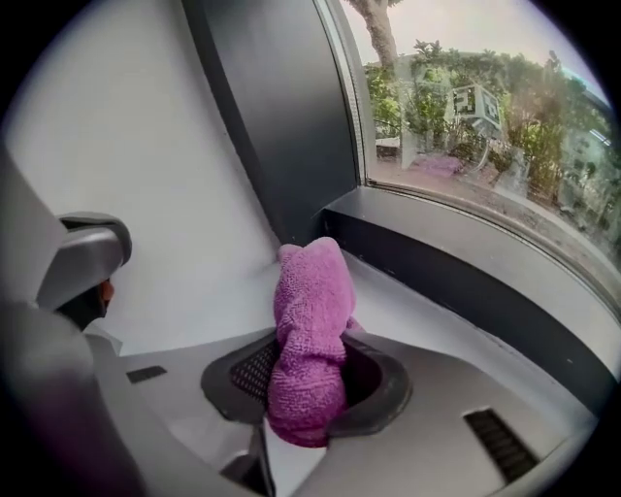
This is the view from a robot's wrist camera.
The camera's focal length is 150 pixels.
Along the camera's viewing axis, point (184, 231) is 11.4 centimetres out.
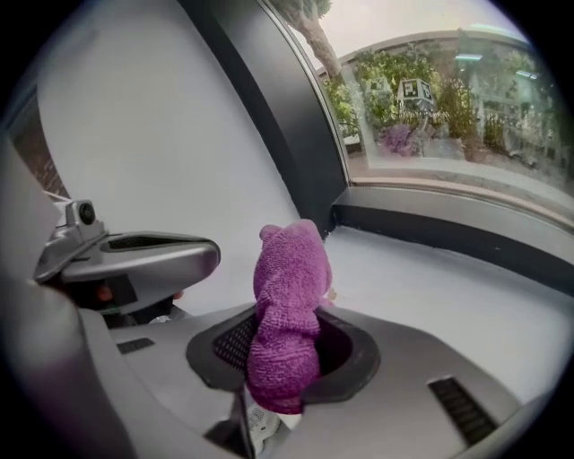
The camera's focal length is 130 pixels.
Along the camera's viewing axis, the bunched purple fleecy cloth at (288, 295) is 6.7 centimetres out.
